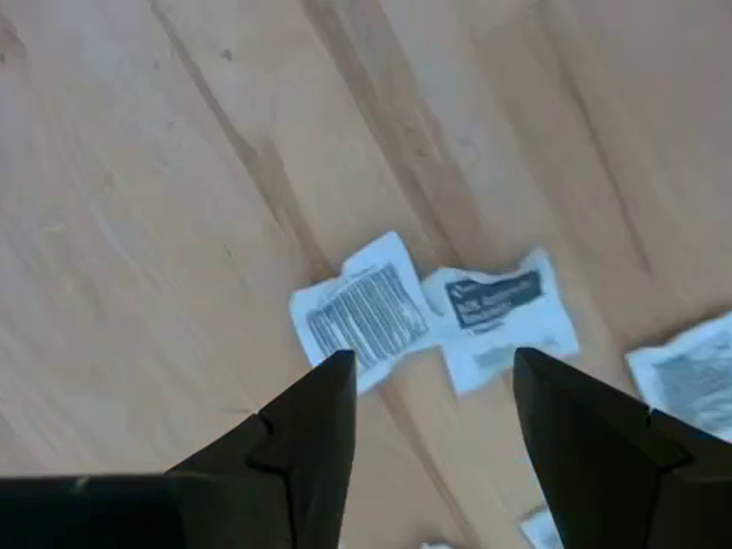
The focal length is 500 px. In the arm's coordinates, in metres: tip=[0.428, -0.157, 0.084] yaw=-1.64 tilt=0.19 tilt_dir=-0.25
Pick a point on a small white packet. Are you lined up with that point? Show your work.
Small white packet: at (502, 307)
Where the gripper would land: (406, 296)
Error right in the picture: about 0.037 m
Error up in the picture: about -0.004 m
Picture right, in the arm's axes = (cos(yaw), sin(yaw)) = (cos(-1.64), sin(-1.64)) = (-0.069, -0.998)
Picture up, in the arm's axes = (-sin(yaw), cos(yaw)) = (0.998, -0.069)
Move = error right * picture right + error up * picture up = 0.037 * (-0.069, -0.998) + (-0.004) * (0.998, -0.069) = (-0.007, -0.037) m
Target = tip + move = (0.428, -0.157) + (-0.007, -0.037) = (0.421, -0.194) m
Distance to move = sqrt((-0.007)^2 + (-0.037)^2) = 0.038 m
Lined up (within 0.02 m)? 0.038 >= 0.02, so no
